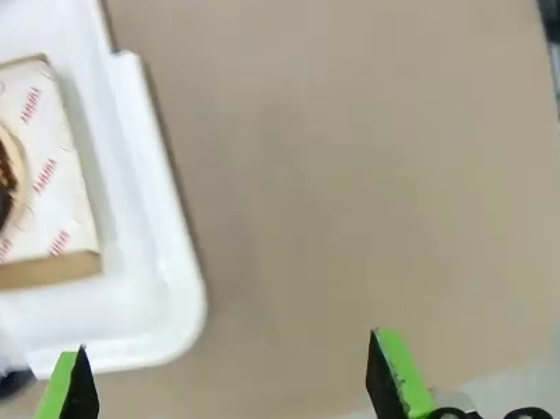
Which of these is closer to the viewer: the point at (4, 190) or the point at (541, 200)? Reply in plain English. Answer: The point at (4, 190).
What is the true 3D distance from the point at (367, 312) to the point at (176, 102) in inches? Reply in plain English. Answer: They're about 7 inches apart.
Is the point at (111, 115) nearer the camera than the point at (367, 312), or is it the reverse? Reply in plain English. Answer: I'd say the point at (111, 115).
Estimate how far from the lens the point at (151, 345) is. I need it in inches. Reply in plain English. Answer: Its depth is about 12 inches.
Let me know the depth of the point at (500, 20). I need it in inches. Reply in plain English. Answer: Roughly 11 inches from the viewpoint.
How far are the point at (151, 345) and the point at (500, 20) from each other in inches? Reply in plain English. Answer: Around 12 inches.
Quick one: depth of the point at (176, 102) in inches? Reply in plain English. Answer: I'd estimate 11 inches.
